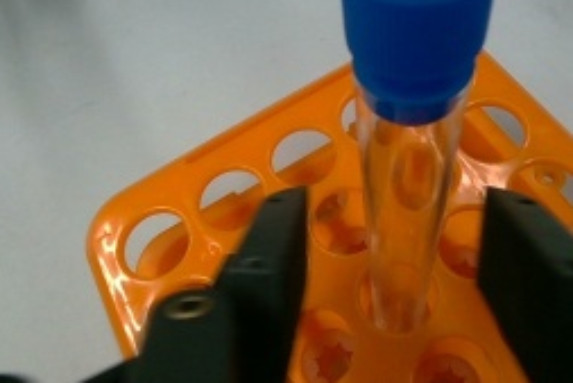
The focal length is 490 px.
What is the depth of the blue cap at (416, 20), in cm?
4.9
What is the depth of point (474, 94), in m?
0.135
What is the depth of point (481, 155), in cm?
13.0
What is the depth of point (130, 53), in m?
0.222
